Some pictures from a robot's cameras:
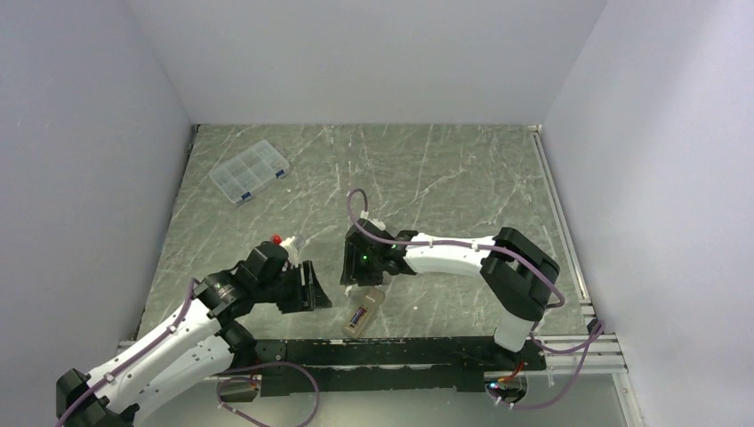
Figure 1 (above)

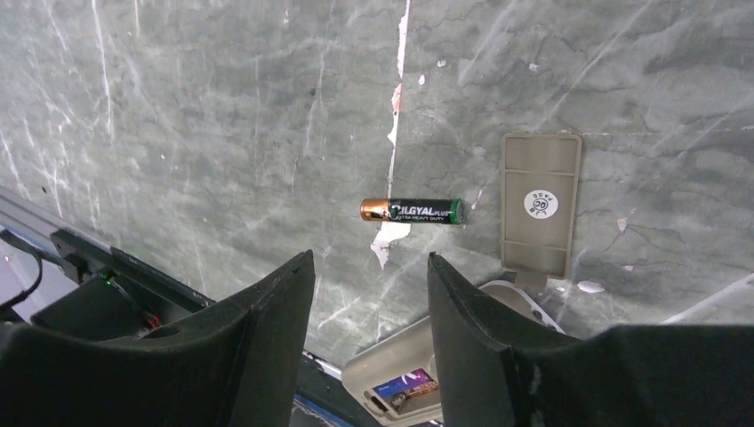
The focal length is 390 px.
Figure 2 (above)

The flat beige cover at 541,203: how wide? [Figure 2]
about 2.4cm

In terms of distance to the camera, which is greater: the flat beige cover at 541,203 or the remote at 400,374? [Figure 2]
the remote

